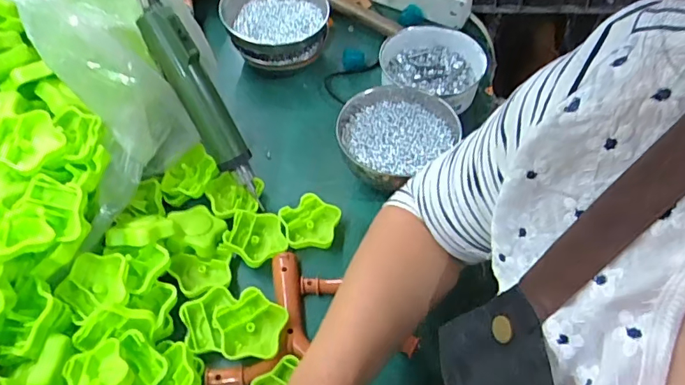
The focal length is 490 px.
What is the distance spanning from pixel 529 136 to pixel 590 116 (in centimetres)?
3.4

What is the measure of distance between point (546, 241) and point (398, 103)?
0.379 m

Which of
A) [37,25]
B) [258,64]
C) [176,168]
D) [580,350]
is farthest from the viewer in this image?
[258,64]

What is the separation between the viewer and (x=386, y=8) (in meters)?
0.760

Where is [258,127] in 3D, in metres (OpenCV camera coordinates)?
(-0.112, -0.087, 0.660)

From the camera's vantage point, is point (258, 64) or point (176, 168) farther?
point (258, 64)

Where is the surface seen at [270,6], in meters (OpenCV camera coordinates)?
(-0.102, -0.263, 0.701)

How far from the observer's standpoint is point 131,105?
1.624 feet

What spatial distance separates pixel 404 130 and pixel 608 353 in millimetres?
406

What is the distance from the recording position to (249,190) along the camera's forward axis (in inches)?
22.75

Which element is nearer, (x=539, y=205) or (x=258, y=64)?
(x=539, y=205)

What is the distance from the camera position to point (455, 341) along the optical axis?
0.338 metres

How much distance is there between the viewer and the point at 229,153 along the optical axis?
566 mm

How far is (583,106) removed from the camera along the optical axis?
236mm

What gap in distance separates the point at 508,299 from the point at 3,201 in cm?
44.9

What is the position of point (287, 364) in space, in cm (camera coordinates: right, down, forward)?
(-5.2, 16.5, 47.4)

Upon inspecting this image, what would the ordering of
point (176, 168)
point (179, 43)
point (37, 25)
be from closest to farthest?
point (37, 25) → point (179, 43) → point (176, 168)

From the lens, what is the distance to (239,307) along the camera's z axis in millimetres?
494

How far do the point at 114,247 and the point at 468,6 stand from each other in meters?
0.556

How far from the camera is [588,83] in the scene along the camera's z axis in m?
0.237

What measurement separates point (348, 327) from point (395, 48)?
0.442 metres

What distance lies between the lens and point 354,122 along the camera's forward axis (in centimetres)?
61.2

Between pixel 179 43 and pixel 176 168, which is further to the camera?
pixel 176 168
